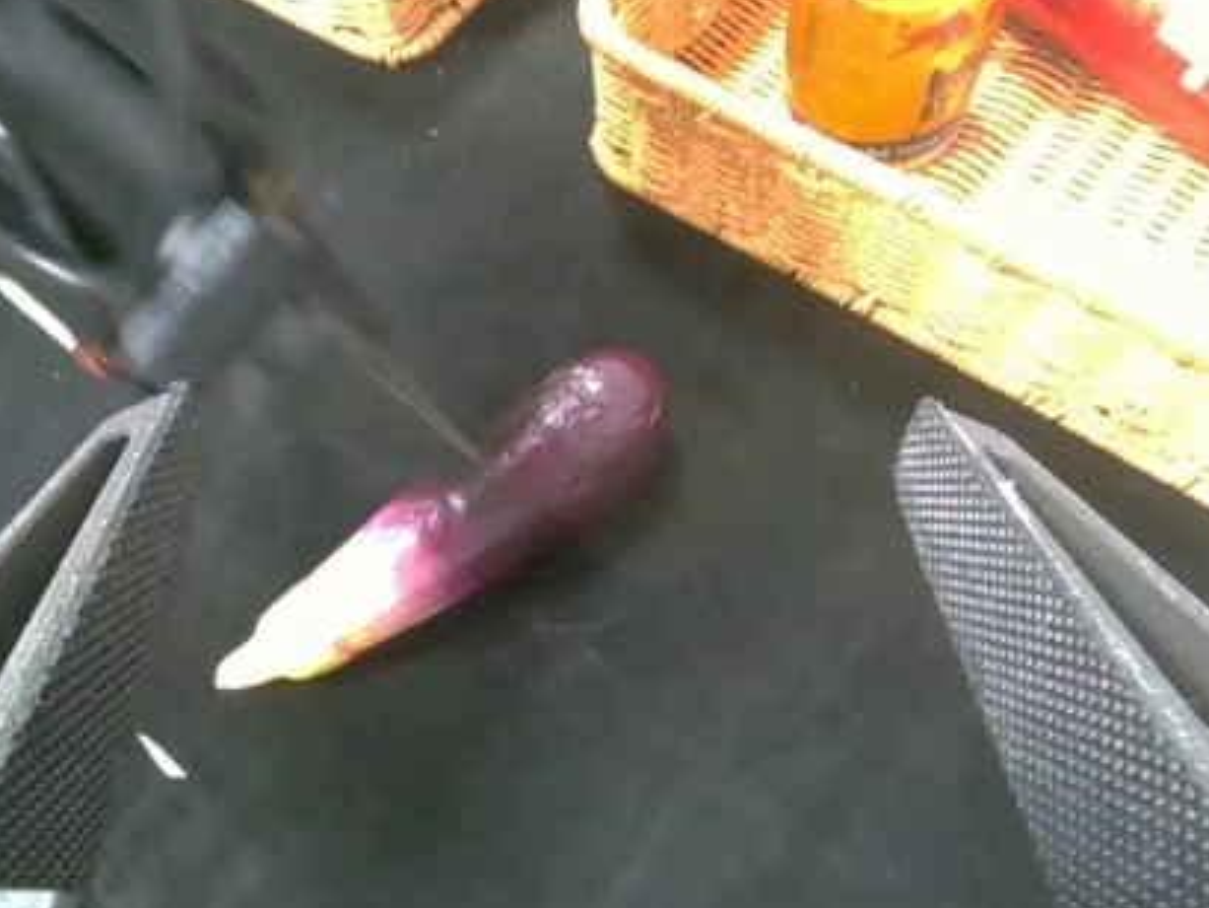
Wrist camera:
length (the eggplant at [441, 539]) ... 0.155 m.
the eggplant at [441, 539]_width ... 0.036 m.
direct distance the gold can at [894, 19]–the eggplant at [441, 539] ... 0.207 m.
the eggplant at [441, 539] camera depth ... 0.294 m.
